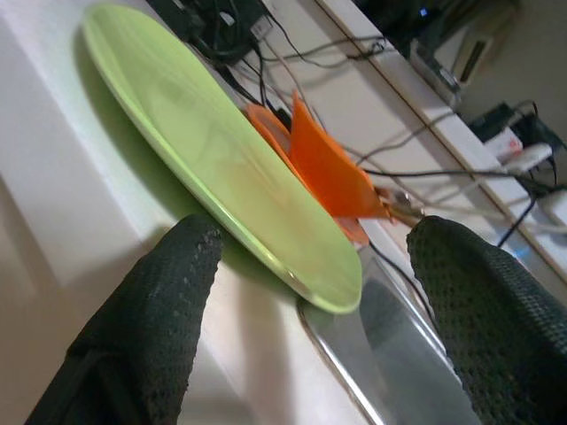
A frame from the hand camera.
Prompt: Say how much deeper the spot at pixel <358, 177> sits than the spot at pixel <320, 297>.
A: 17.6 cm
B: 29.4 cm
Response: A: 17.6 cm

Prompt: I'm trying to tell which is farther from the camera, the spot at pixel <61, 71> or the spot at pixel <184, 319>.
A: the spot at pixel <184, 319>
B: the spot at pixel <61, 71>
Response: B: the spot at pixel <61, 71>

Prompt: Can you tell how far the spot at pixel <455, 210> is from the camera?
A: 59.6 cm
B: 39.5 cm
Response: A: 59.6 cm

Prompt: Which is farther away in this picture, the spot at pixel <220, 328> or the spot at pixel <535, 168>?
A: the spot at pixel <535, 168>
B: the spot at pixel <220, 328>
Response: A: the spot at pixel <535, 168>

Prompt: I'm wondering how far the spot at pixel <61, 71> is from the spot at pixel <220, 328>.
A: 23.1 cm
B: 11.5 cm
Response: B: 11.5 cm

